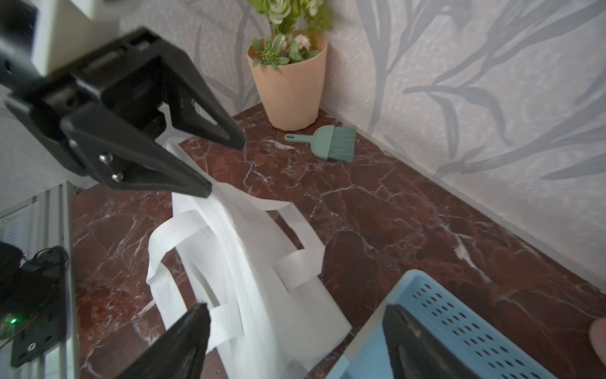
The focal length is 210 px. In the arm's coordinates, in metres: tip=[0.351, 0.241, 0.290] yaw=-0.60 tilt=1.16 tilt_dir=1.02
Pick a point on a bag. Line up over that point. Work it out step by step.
Bag: at (262, 273)
Where the gripper would land: (316, 361)
Error right in the image: about -0.032 m
Error up in the image: about 0.036 m
Image right, in the arm's axes = (cos(yaw), sin(yaw)) = (cos(-0.60), sin(-0.60)) = (0.825, -0.565)
Image up, in the arm's axes = (-sin(yaw), cos(yaw)) = (0.565, 0.825)
Move = error right * image right + error up * image up = -0.032 * (0.825, -0.565) + 0.036 * (0.565, 0.825) = (-0.006, 0.048) m
New position = tip + move = (0.351, 0.241) + (-0.006, 0.048) = (0.345, 0.289) m
Distance to move = sqrt((-0.006)^2 + 0.048^2) = 0.048 m
Already lined up (within 0.02 m)? 0.048 >= 0.02, so no
